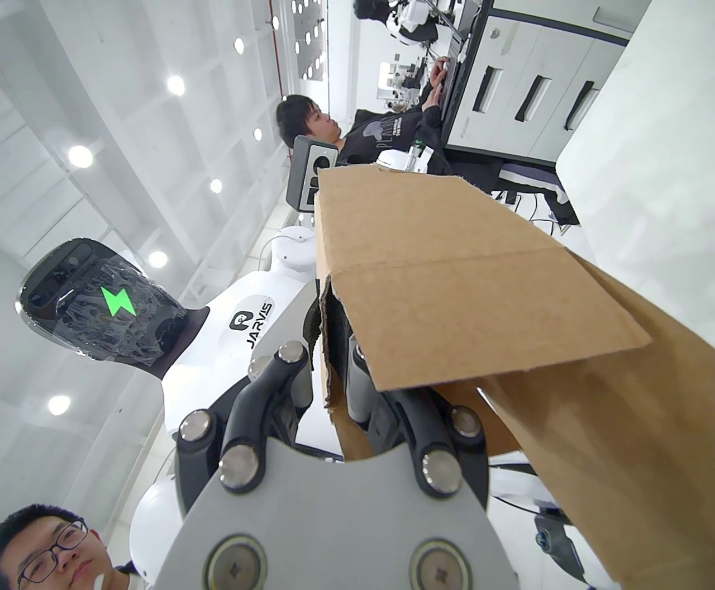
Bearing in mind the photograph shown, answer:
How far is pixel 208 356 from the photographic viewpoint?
369mm

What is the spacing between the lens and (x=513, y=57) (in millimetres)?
628

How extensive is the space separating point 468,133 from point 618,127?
508 millimetres

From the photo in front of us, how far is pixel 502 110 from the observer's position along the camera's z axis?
0.745 meters

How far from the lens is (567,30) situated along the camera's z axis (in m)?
0.545

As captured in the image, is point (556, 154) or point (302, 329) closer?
point (302, 329)

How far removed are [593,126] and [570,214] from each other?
68.6 cm

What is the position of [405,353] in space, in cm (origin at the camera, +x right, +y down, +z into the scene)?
(1.7, 1.8, 7.5)

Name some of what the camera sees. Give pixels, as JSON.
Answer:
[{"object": "carton", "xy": [475, 290]}]

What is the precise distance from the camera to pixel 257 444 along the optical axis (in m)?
0.062

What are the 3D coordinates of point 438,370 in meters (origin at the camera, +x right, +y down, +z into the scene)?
(0.026, 0.022, 0.072)

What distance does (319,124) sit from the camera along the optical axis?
1.135 metres

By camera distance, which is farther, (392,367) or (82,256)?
(82,256)

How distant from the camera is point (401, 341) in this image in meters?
0.077

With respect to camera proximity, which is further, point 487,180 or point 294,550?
point 487,180

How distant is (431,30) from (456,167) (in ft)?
4.004

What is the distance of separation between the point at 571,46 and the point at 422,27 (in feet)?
4.565

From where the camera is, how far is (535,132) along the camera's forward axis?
0.761 m
